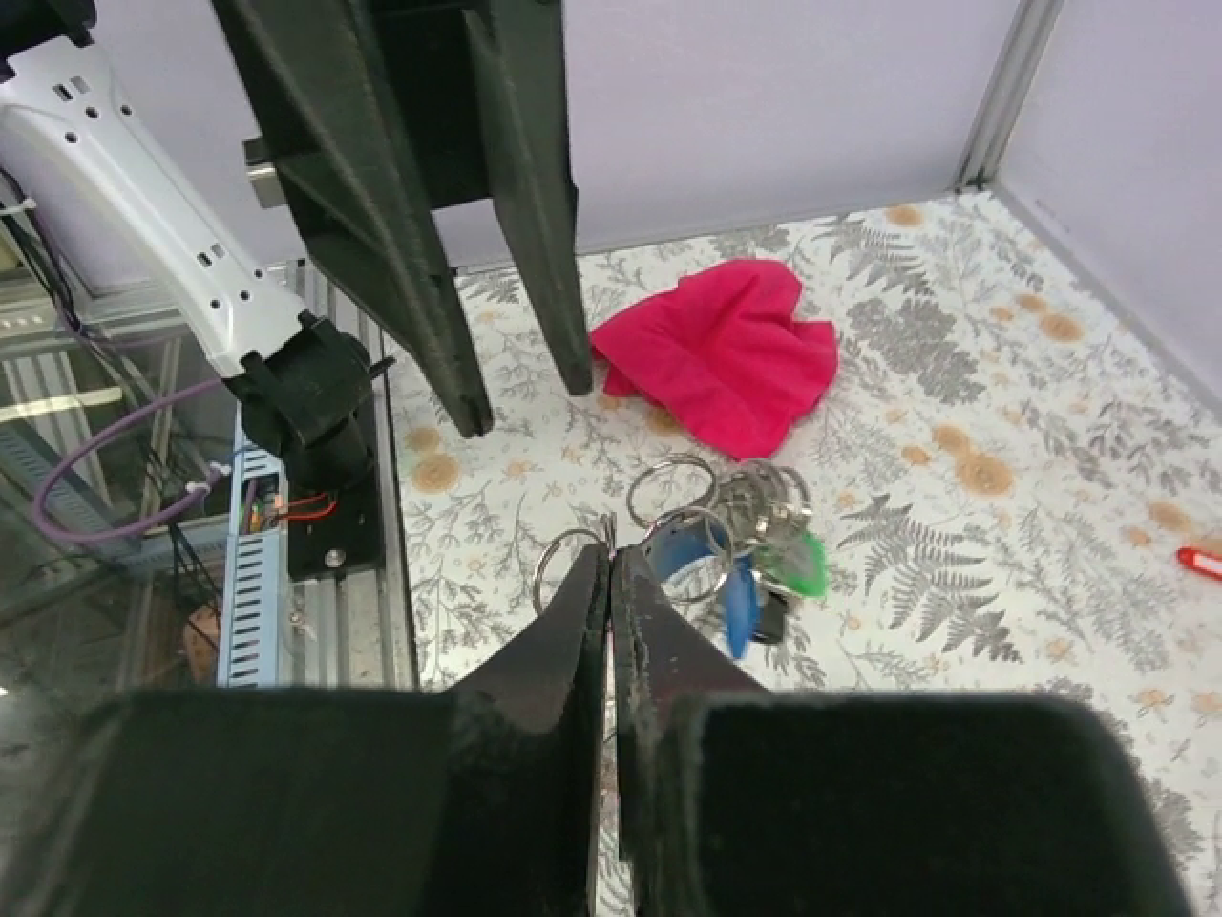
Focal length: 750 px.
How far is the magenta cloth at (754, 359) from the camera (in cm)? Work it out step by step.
Real span: about 17.3 cm
Opposite edges: (640, 302), (821, 393)
Span in pixels = sqrt((821 - 640)^2 + (393 - 302)^2) = 203 px
Depth = focal length * real span / span in pixels = 750 * 17.3 / 203 = 63.9 cm
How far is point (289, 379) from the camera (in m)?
0.49
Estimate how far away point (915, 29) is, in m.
0.76
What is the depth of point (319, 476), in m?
0.57
